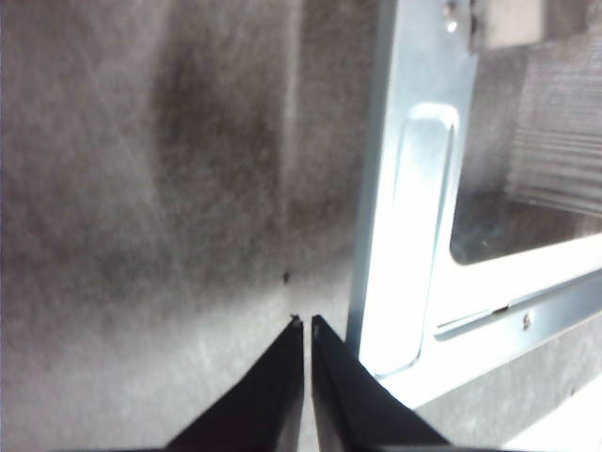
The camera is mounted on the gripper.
which farther the point at (383, 189) or the point at (220, 187)	point at (220, 187)
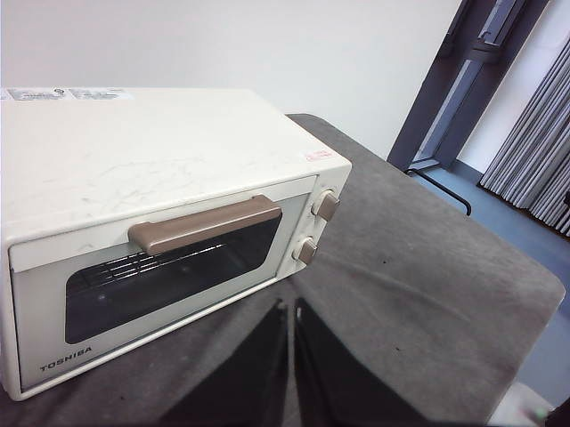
which farther the point at (263, 116) or the point at (440, 243)	point at (440, 243)
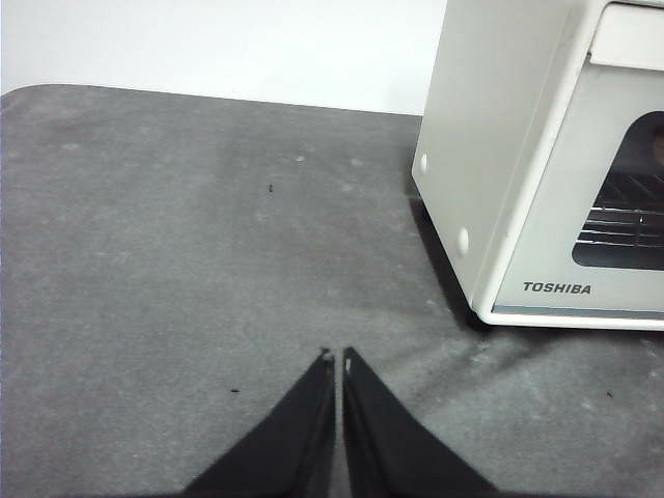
which farther the point at (559, 255) or the point at (225, 52)	point at (225, 52)
